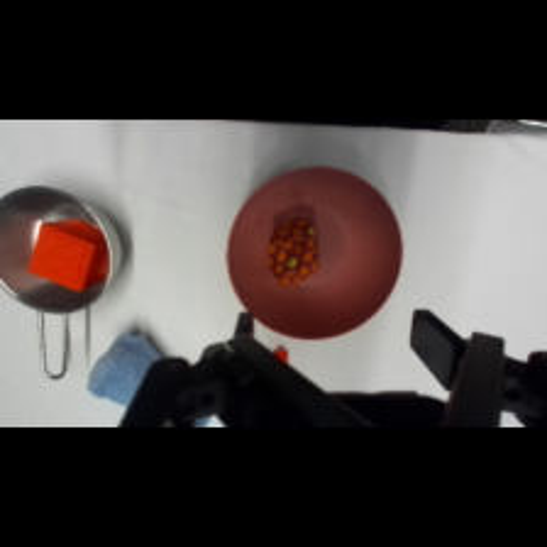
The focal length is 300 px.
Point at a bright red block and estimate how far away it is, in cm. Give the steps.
Pixel: (64, 255)
Opposite edges: (61, 286), (82, 224)
Span in pixels = √((82 − 61)² + (286 − 224)²) = 65 px
Actual span ≈ 7.1 cm
Distance from the camera = focal length × actual span ÷ span in pixels = 300 × 7.1 ÷ 65 = 32.8 cm
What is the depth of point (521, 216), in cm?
34.5
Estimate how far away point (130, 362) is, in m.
0.324
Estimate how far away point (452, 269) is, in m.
0.359
